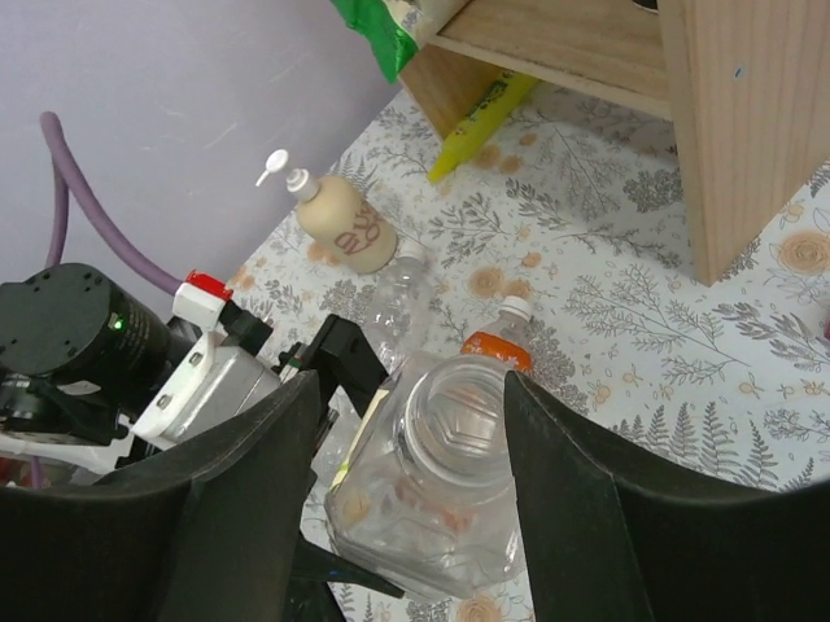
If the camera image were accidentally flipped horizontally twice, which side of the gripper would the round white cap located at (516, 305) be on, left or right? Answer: right
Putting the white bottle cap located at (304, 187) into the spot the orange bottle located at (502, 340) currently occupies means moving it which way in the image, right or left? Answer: right
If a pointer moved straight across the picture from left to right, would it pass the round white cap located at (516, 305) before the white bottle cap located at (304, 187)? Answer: no
